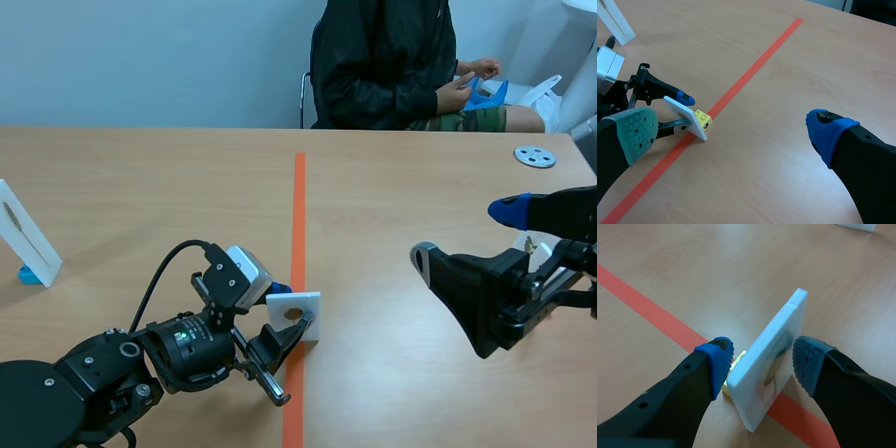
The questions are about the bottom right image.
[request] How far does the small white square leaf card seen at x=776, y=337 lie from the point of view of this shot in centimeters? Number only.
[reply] 8.7
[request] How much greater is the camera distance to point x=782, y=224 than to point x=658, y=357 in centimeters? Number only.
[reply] 12.7
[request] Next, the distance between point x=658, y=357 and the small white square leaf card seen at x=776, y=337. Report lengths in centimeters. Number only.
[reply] 11.9
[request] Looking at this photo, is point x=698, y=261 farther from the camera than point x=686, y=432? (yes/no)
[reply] yes
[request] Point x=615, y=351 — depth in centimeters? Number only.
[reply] 17.4
